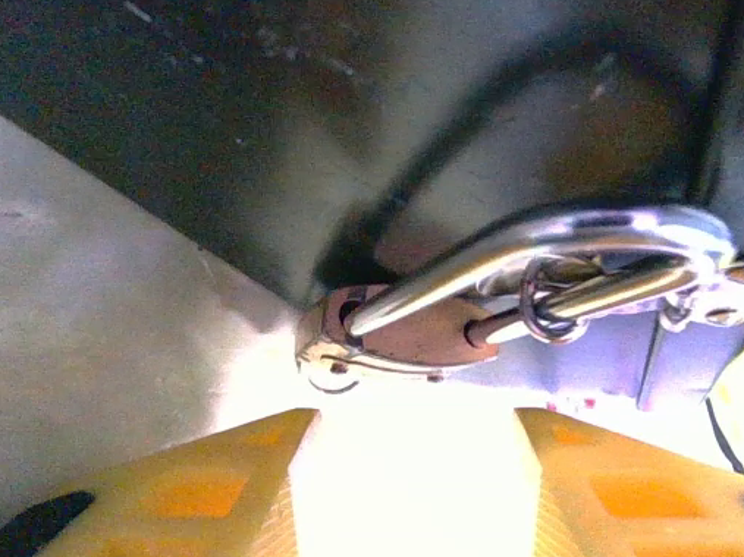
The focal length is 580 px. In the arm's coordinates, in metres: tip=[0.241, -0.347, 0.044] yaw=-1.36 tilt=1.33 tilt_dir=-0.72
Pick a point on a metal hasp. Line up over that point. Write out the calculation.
Metal hasp: at (581, 266)
Going straight down, the gripper lands at: (243, 387)
Error right in the picture ≈ -0.010 m, ignoring height (the point only appears right of the landing spot because of the viewpoint)
Error up in the picture ≈ 0.022 m
Picture right, in the arm's axes = (cos(yaw), sin(yaw)) = (cos(-1.36), sin(-1.36)) = (0.209, -0.978)
Picture up, in the arm's axes = (-sin(yaw), cos(yaw)) = (0.978, 0.209)
Move = error right · picture right + error up · picture up = -0.010 · (0.209, -0.978) + 0.022 · (0.978, 0.209) = (0.019, 0.014) m
Goal = tip + move = (0.241, -0.347) + (0.019, 0.014) = (0.260, -0.333) m
Distance to move = √(0.019² + 0.014²) = 0.024 m
Lined up before the move (within 0.02 m)? 0.024 ≥ 0.02, so no
